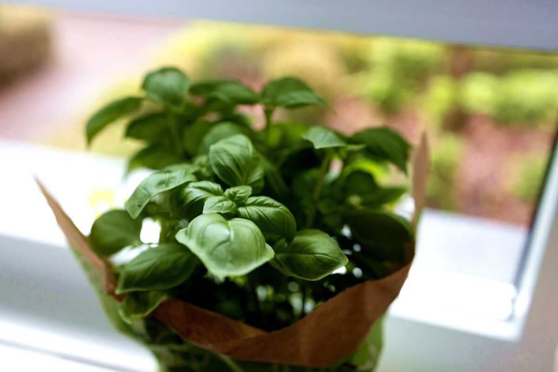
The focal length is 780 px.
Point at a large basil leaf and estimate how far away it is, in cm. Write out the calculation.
Location: (226, 244)
Edges: (179, 231), (271, 257)
Apparent size = sqrt((271 - 179)^2 + (257 - 231)^2) = 96 px
Actual size: about 4.7 cm
Depth = focal length * actual size / apparent size = 780 * 4.7 / 96 = 38.2 cm
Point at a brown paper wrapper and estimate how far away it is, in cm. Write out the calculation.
Location: (285, 341)
Edges: (112, 296), (394, 299)
Apparent size = sqrt((394 - 112)^2 + (299 - 296)^2) = 282 px
Actual size: about 16.7 cm
Depth = focal length * actual size / apparent size = 780 * 16.7 / 282 = 46.2 cm
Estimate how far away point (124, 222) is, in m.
0.491
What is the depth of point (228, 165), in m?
0.441
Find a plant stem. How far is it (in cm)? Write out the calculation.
Location: (319, 187)
Edges: (307, 228), (329, 149)
Apparent size = sqrt((329 - 307)^2 + (228 - 149)^2) = 82 px
Actual size: about 5.2 cm
Depth = focal length * actual size / apparent size = 780 * 5.2 / 82 = 49.5 cm
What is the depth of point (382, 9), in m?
0.565
